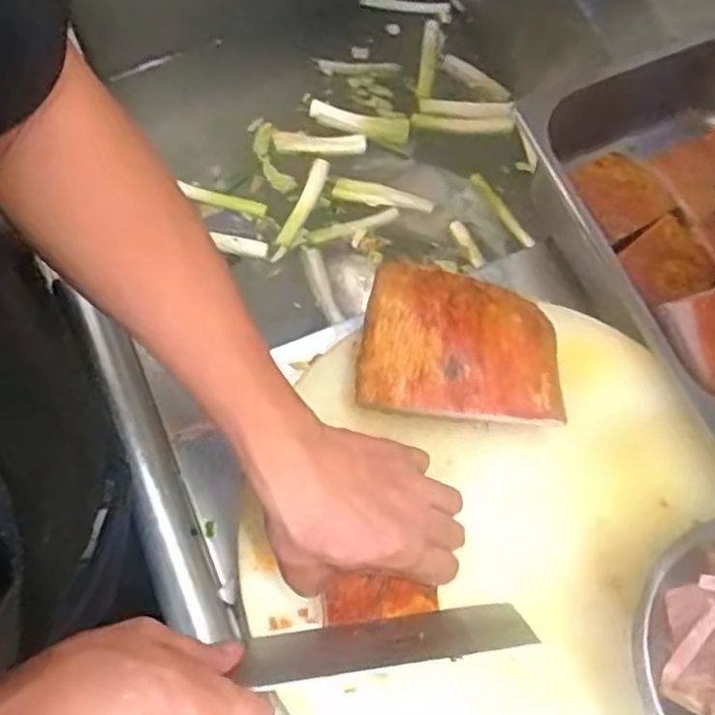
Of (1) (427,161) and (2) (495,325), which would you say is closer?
(2) (495,325)

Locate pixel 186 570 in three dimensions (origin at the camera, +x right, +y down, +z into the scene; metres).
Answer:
(-0.130, 0.161, 0.519)

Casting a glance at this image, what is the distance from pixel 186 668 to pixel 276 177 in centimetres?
66.2

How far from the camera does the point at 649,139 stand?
26.85 inches

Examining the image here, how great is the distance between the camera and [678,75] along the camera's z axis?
686mm

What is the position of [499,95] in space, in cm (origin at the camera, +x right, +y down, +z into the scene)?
(18.8, -34.9, 93.6)

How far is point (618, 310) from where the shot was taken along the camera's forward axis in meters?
0.56

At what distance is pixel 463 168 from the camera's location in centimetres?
89.0

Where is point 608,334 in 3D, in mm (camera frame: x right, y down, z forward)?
(191, -17, 534)

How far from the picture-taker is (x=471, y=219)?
87.0 cm

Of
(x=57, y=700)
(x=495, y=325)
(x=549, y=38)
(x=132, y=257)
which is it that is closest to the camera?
(x=57, y=700)

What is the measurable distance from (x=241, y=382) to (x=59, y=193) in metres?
0.13

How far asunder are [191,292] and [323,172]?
545 millimetres

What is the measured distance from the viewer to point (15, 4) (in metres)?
0.28

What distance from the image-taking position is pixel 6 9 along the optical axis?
277mm

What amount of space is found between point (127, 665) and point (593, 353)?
1.256 feet

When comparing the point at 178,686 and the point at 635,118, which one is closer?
the point at 178,686

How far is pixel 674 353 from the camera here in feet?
1.75

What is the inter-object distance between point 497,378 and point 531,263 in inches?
8.75

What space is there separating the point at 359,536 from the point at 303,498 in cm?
3.9

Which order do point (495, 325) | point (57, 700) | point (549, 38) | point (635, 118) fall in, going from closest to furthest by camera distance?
point (57, 700) < point (495, 325) < point (635, 118) < point (549, 38)

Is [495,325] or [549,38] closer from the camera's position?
[495,325]

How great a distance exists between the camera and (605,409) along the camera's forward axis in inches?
20.33
